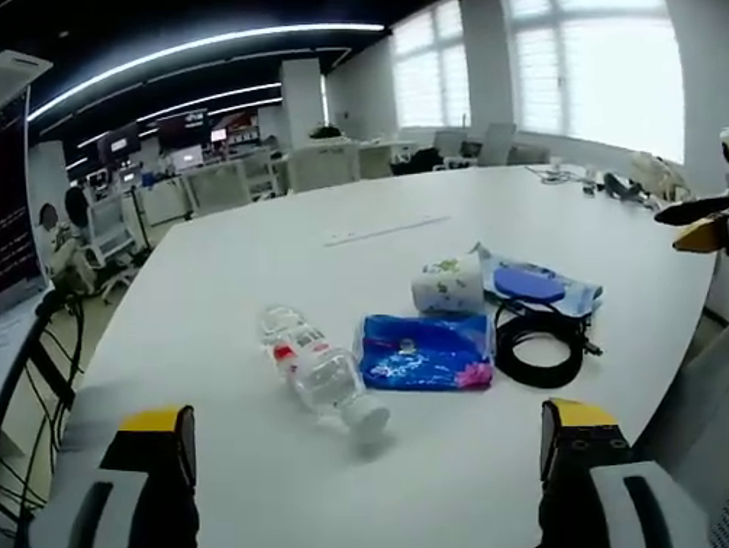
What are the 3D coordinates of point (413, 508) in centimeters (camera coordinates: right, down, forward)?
(3.5, 16.1, 16.5)

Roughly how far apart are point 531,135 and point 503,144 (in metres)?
0.774

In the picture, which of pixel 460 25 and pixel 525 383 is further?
pixel 460 25

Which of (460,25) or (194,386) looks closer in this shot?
(194,386)

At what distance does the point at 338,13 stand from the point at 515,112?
2935mm

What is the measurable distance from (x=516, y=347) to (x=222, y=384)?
31.8 centimetres

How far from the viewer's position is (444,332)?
301 mm

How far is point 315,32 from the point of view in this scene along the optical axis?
3797 millimetres

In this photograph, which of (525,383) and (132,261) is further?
(132,261)

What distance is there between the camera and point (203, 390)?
10.94 inches

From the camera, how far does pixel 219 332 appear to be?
373mm

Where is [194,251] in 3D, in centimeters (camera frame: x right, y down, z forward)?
(-42.0, -5.7, 67.9)

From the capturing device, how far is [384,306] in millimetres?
398

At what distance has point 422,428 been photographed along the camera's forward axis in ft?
0.748

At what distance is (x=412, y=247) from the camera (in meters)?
0.561

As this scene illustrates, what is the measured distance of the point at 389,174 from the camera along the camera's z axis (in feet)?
10.496

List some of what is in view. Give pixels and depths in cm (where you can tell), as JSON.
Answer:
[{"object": "clear plastic bottle", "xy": [316, 373]}, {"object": "tipped paper cup", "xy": [450, 284], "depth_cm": 33.4}, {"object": "white table", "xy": [444, 500], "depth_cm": 16.6}, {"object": "blue lid", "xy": [538, 283], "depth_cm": 38.0}, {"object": "coiled black cable", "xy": [541, 344]}, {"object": "blue packet", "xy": [425, 350], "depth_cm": 29.9}]

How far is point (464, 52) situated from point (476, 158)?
1568 millimetres
